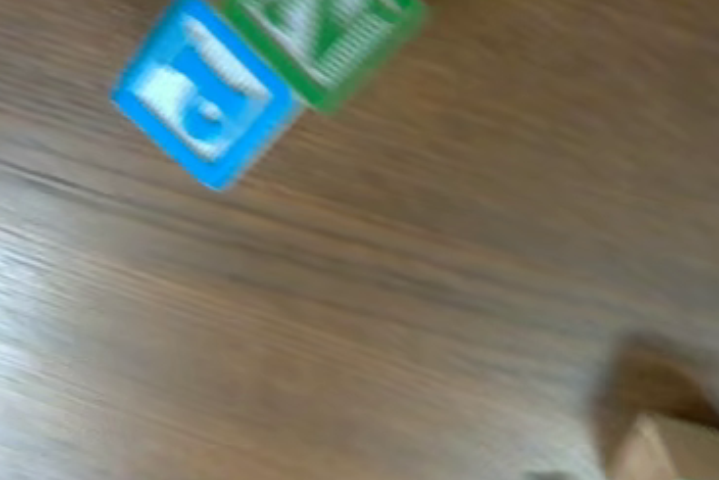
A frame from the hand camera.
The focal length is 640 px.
Query: Seen from the camera, does reaching the green-faced wooden cube seen at (322, 4) from its left put the hand between the blue-faced cube seen at (200, 93) and the green-faced wooden cube seen at (322, 4)?
Result: Yes
Query: If this image loads line by line from the top down, which of the blue-faced cube seen at (200, 93) or the green-faced wooden cube seen at (322, 4) appears on screen first?
Result: The green-faced wooden cube
Query: Would pulling the green-faced wooden cube seen at (322, 4) toward the blue-faced cube seen at (200, 93) mean dragging it to the right in the image?
Result: No
